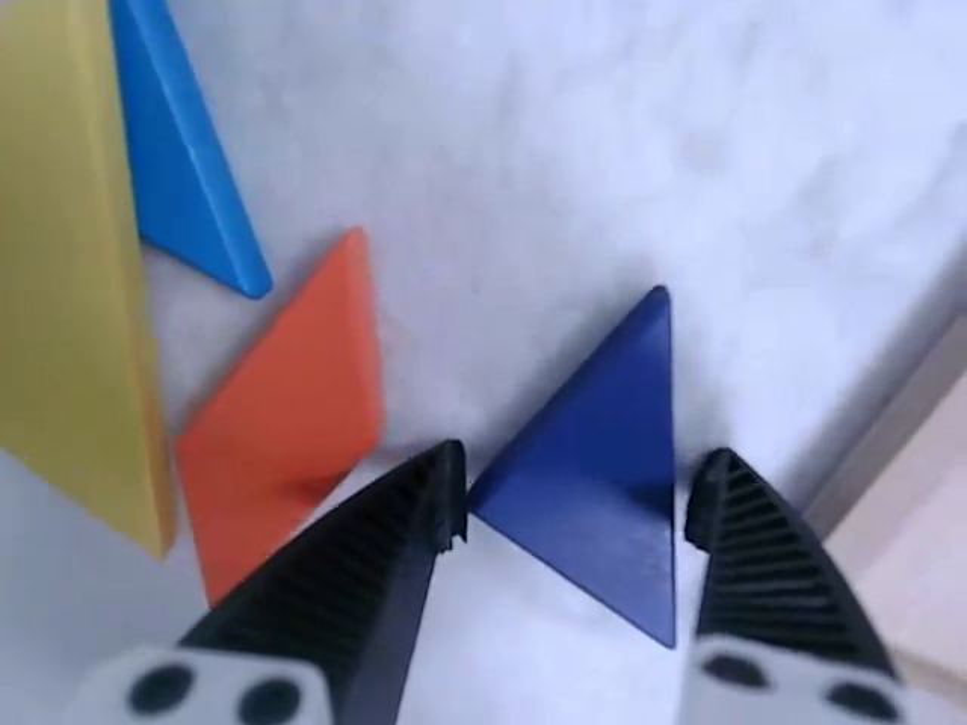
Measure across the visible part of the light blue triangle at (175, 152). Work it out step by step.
True span ≈ 1.2 cm
Endpoints: (131, 169), (216, 137)
Apparent span = √((216 − 131)² + (169 − 137)²) = 91 px
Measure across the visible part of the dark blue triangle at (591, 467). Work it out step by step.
True span ≈ 3.0 cm
Endpoints: (488, 467), (673, 467)
Apparent span = 673 − 488 = 185 px
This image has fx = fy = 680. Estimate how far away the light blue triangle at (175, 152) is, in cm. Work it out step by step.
Distance from the camera = focal length × true span / apparent span = 680 × 1.2 / 91 = 9.0 cm
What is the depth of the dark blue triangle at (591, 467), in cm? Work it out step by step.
Distance from the camera = focal length × true span / apparent span = 680 × 3.0 / 185 = 11.0 cm
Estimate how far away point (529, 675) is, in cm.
13.4
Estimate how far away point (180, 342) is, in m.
0.11
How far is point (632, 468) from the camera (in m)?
0.11
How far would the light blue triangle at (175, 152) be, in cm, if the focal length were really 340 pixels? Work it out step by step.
Distance from the camera = focal length × true span / apparent span = 340 × 1.2 / 91 = 4.5 cm
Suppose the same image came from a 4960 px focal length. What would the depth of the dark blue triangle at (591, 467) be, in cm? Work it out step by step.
Distance from the camera = focal length × true span / apparent span = 4960 × 3.0 / 185 = 80.4 cm
